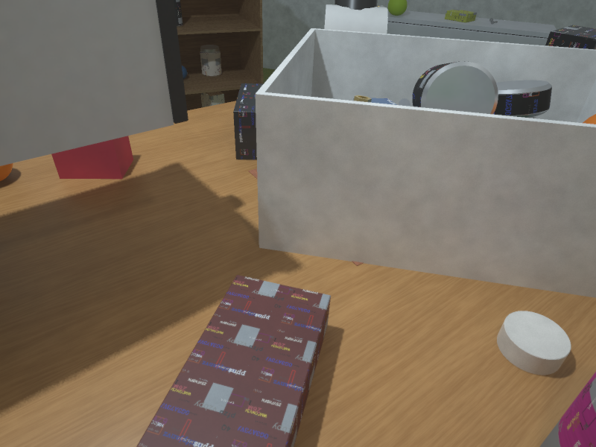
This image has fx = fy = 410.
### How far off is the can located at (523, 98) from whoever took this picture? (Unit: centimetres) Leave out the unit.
49.8

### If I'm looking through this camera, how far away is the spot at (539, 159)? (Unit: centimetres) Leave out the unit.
34.3

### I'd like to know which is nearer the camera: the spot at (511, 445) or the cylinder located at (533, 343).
spot at (511, 445)

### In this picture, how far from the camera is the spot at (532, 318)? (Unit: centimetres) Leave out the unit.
35.7

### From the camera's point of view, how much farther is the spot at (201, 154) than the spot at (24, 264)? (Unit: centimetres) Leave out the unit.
21.2

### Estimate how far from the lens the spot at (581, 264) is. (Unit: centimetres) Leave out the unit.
39.2

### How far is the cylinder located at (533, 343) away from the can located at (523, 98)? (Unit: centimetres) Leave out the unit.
30.6

